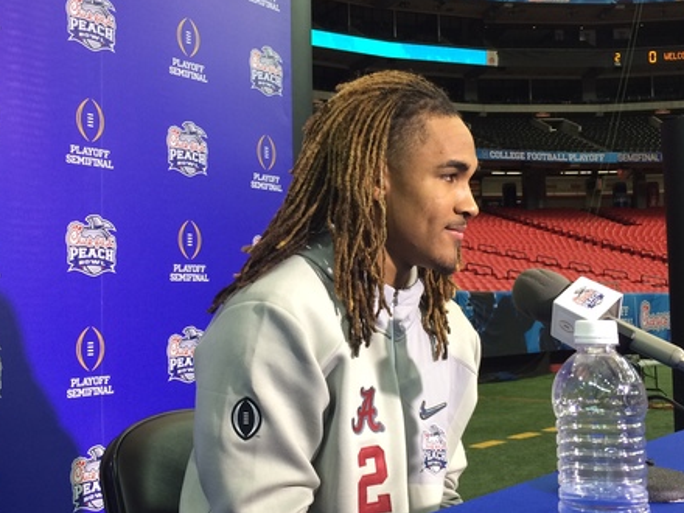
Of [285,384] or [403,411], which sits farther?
[403,411]

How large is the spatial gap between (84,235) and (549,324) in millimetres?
1931

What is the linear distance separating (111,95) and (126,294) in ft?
2.38

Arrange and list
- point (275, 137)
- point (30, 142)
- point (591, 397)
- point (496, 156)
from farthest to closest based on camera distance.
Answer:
1. point (496, 156)
2. point (275, 137)
3. point (30, 142)
4. point (591, 397)

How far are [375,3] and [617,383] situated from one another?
21.0m

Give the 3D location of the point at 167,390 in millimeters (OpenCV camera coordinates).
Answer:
(-662, 508, 3008)

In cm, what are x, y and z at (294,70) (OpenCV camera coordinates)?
(-23, -88, 381)

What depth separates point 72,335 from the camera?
2.65 metres

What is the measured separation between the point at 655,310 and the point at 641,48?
13671 mm

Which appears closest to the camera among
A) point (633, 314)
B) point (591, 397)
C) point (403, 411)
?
point (591, 397)

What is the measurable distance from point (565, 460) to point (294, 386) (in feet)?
1.30

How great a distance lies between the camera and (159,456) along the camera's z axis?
57.7 inches

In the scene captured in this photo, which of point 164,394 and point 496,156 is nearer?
point 164,394

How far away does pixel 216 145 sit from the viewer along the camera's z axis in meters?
3.33

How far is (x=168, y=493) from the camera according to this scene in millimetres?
1453

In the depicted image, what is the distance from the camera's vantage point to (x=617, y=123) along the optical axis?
23.4 m

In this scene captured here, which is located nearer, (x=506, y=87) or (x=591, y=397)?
(x=591, y=397)

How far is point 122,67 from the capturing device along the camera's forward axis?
2932mm

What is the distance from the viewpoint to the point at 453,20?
2305 centimetres

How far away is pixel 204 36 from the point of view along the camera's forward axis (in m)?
3.32

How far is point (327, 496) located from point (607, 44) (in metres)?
24.6

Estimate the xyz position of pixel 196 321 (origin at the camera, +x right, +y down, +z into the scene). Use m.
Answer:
(-0.58, 0.26, 3.17)

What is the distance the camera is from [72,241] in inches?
105
